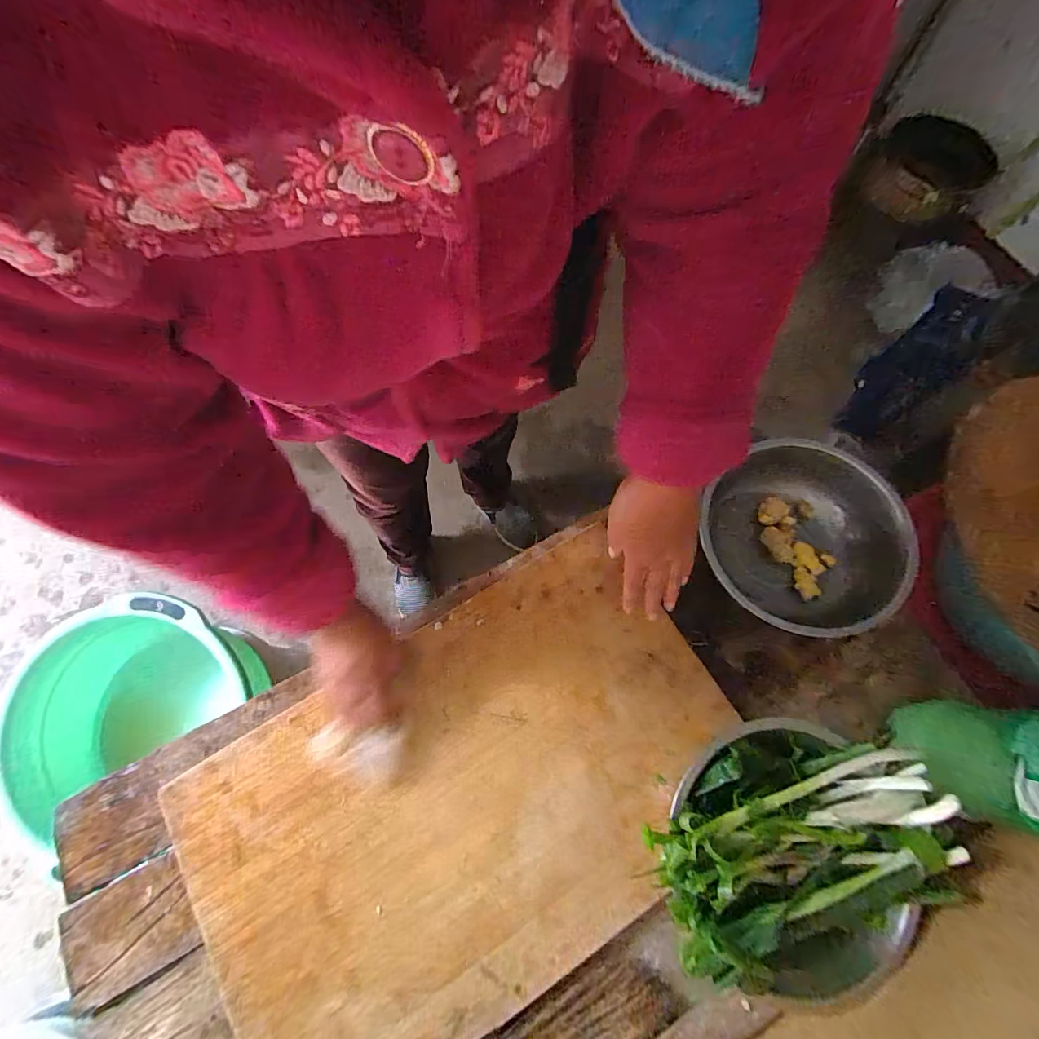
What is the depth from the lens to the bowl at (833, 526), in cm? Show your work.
Edge pixels: (699, 537), (917, 537)
True size across the view ≈ 26.3 cm
Size in the image = 917 - 699 = 218 px
Focal length ≈ 460 px
Depth = focal length * true size / size in the image = 460 * 26.3 / 218 = 55.5 cm
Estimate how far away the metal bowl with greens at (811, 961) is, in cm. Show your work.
Edge pixels: (727, 732), (866, 996)
True size across the view ≈ 27.0 cm
Size in the image = sqrt((866 - 727)^2 + (996 - 732)^2) = 298 px
Depth = focal length * true size / size in the image = 460 * 27.0 / 298 = 41.7 cm
